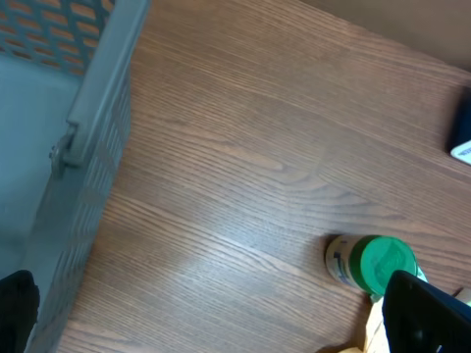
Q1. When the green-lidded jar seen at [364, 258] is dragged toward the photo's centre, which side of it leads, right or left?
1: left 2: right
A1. 1

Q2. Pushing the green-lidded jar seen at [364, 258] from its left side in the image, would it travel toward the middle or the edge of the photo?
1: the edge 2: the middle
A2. 1

